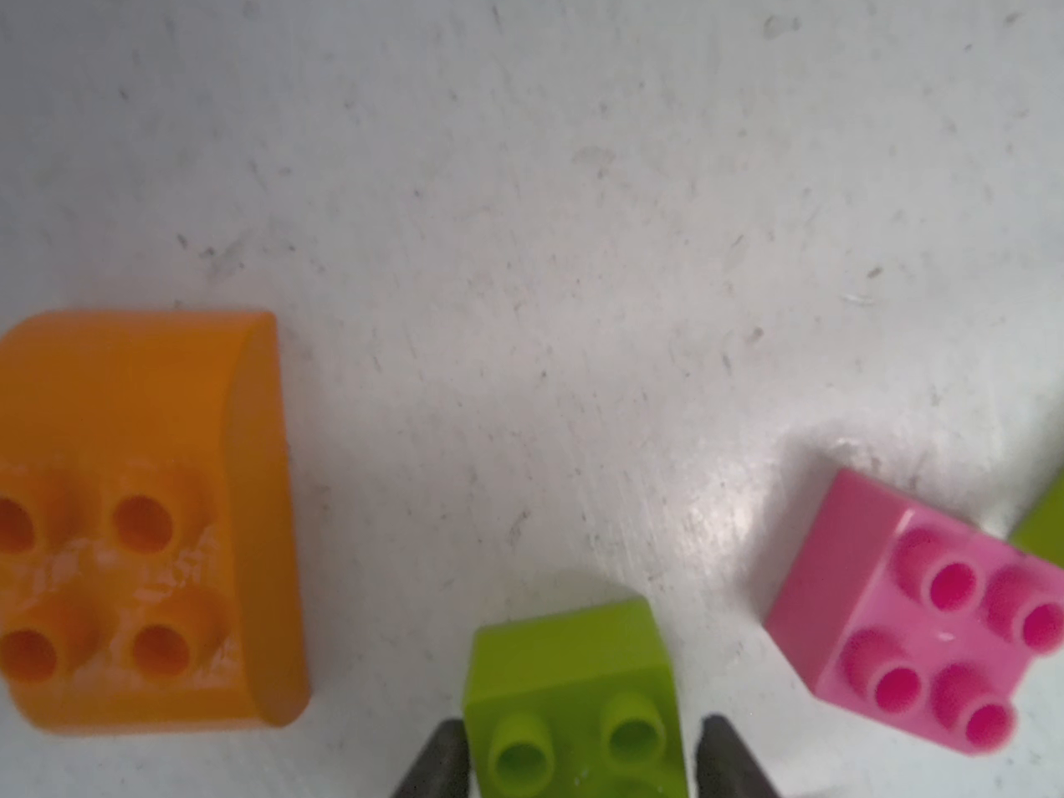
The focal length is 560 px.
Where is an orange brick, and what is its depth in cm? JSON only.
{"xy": [125, 453], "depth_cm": 7.2}
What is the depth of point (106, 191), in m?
0.083
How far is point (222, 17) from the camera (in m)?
0.080
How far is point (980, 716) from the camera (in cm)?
8.9
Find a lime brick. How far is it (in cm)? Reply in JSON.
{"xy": [570, 712], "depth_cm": 8.1}
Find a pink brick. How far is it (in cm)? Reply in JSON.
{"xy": [917, 614], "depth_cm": 8.5}
